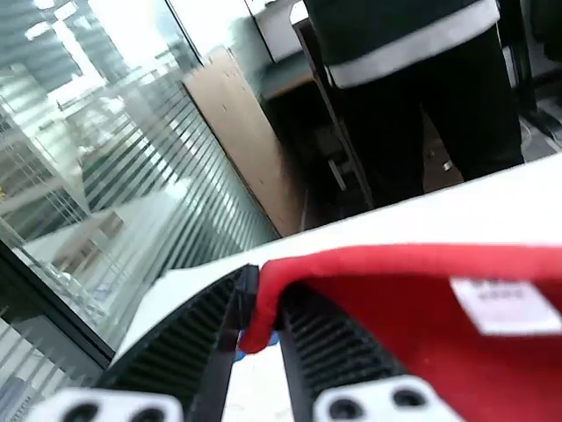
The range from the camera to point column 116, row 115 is 96.1 cm.
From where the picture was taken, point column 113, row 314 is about 78.5 cm away.
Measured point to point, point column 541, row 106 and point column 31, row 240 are 217.9 cm apart.
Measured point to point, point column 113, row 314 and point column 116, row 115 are 47.3 cm apart.
